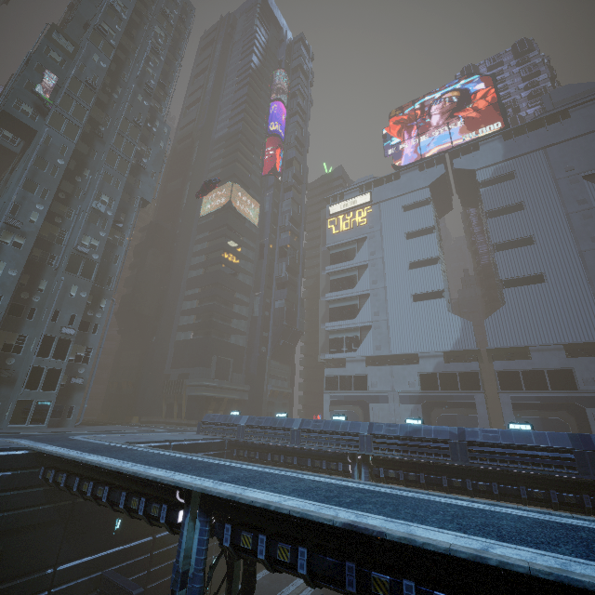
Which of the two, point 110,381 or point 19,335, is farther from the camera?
point 110,381

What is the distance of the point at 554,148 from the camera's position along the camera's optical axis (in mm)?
45219

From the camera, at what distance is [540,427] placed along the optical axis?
35844mm

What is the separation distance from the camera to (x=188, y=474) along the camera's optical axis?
1135cm

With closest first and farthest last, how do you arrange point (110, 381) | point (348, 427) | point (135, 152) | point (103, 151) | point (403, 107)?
point (348, 427) < point (103, 151) < point (135, 152) < point (110, 381) < point (403, 107)

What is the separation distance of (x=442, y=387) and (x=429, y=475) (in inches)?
1045

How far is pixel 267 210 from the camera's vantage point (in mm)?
64875

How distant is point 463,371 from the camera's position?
41906 millimetres

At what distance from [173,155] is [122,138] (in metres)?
33.2

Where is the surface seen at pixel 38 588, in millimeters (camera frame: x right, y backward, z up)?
(-13701, -15742, -15422)

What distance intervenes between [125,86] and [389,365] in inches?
2250

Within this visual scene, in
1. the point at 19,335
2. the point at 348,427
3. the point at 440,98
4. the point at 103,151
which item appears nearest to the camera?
the point at 348,427

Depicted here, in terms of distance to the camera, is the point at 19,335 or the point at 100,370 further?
the point at 100,370

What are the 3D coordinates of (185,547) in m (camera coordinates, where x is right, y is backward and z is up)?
(-3.69, -9.80, -8.22)

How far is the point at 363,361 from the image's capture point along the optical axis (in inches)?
1972

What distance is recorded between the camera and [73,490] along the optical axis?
13.9m

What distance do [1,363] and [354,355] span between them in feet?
145

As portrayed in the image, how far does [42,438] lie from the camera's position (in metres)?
20.9

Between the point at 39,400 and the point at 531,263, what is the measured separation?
60546 millimetres

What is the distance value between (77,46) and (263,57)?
181 feet

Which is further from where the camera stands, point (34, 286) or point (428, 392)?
point (428, 392)

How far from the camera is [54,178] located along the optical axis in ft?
105

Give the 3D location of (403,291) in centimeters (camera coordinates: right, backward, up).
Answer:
(1807, -5050, 103)
